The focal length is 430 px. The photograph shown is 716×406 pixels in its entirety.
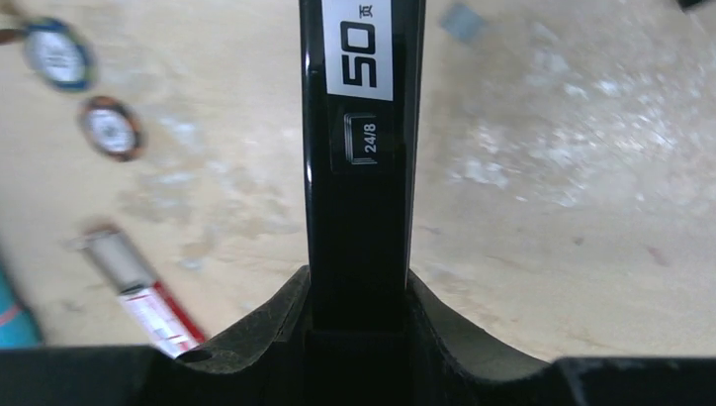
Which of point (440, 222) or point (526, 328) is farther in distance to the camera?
point (526, 328)

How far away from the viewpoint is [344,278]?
10.7 cm

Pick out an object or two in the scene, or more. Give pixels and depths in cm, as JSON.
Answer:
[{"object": "stapler", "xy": [360, 127], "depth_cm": 9.6}]

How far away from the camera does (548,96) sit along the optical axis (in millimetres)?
182

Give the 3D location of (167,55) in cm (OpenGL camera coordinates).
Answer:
(-9.7, 7.4, -22.1)

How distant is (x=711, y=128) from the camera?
0.170 metres

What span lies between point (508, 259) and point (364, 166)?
155 mm

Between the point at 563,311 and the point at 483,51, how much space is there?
0.484 feet

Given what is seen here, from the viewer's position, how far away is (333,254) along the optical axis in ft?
0.347

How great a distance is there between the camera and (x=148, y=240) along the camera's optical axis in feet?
0.978

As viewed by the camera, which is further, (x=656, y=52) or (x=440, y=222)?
(x=440, y=222)

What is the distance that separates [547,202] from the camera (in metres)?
0.205

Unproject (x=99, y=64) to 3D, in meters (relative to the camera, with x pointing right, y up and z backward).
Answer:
(-0.140, 0.075, -0.235)

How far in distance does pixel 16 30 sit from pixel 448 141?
0.760 ft

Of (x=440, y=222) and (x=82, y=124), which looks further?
(x=82, y=124)

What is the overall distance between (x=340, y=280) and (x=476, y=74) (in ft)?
0.395

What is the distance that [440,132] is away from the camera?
0.664 feet

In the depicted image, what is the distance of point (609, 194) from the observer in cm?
19.5
